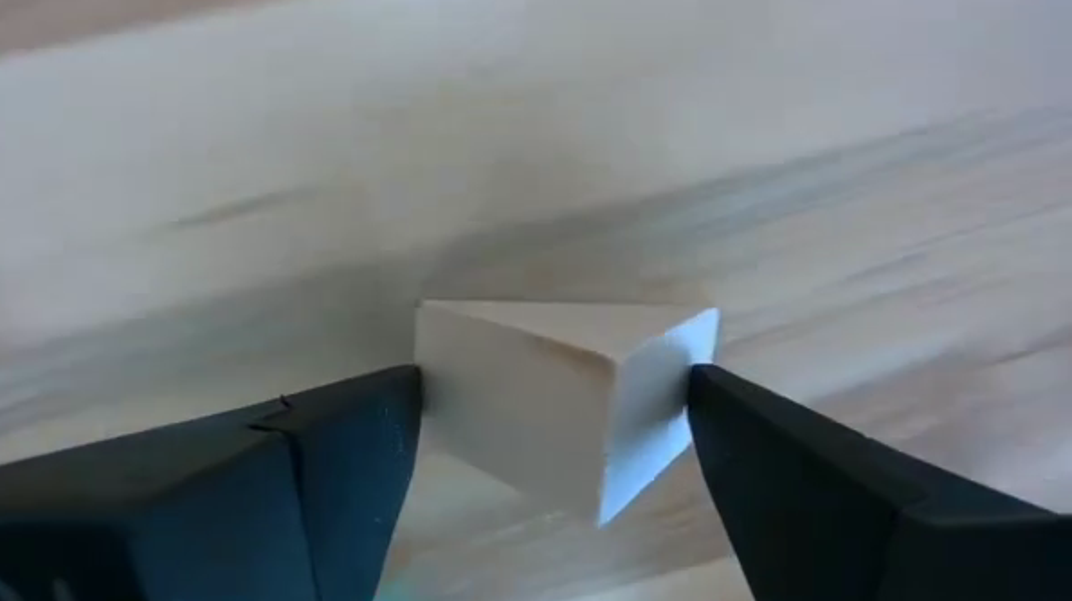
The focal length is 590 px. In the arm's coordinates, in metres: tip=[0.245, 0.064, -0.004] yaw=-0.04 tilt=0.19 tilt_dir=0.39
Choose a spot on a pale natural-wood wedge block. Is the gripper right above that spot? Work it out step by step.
Pale natural-wood wedge block: pixel (561, 400)
Going straight down, the gripper lands at: (555, 393)
Gap right in the image ~ -0.002 m
Gap up in the image ~ 0.006 m
Image right, in the arm's axes = (cos(yaw), sin(yaw)) = (cos(-0.04), sin(-0.04)) = (0.999, -0.040)
Image up, in the arm's axes = (-sin(yaw), cos(yaw)) = (0.040, 0.999)
Move = gap right * image right + gap up * image up = -0.002 * (0.999, -0.040) + 0.006 * (0.040, 0.999) = (-0.002, 0.006) m
Goal = tip + move = (0.245, 0.064) + (-0.002, 0.006) = (0.243, 0.070) m
Distance to move = sqrt((-0.002)**2 + 0.006**2) = 0.006 m
Lined up (within 0.02 m)? 0.006 < 0.02, so yes
